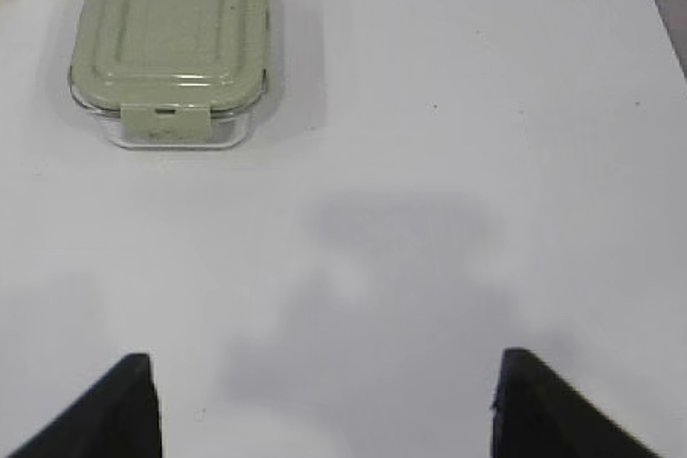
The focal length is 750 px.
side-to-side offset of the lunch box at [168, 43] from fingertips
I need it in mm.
80 left
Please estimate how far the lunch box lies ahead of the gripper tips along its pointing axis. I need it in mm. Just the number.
327
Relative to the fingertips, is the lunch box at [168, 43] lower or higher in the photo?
higher
